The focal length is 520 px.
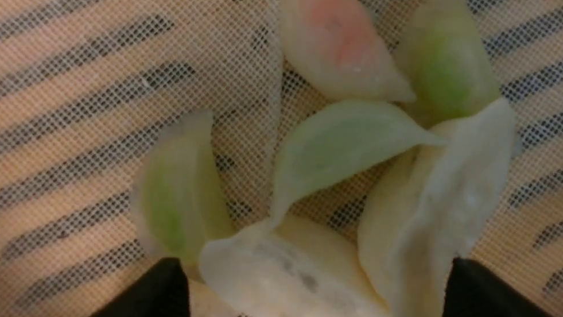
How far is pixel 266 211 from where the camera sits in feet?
0.470

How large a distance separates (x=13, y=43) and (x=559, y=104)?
15.2cm

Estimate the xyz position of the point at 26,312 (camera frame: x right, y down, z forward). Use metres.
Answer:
(-0.066, 0.040, 0.139)

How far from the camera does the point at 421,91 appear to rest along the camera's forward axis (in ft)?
0.454

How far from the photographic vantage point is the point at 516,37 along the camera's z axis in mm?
145

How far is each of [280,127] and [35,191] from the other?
0.221ft

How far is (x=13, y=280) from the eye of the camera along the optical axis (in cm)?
13.9

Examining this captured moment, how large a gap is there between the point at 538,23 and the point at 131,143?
11.9cm

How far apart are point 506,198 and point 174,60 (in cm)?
10.1

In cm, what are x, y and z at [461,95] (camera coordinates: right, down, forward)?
(4.8, -1.7, 13.6)

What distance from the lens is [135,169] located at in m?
0.142

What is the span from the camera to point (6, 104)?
5.64 inches

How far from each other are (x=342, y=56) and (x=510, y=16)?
51 millimetres

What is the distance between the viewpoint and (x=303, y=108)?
142 millimetres

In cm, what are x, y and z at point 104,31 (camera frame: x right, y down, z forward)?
(-4.8, -3.4, 14.5)

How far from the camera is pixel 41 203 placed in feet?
0.465

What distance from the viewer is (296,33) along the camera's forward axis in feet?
0.456

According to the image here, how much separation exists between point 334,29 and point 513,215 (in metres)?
0.073
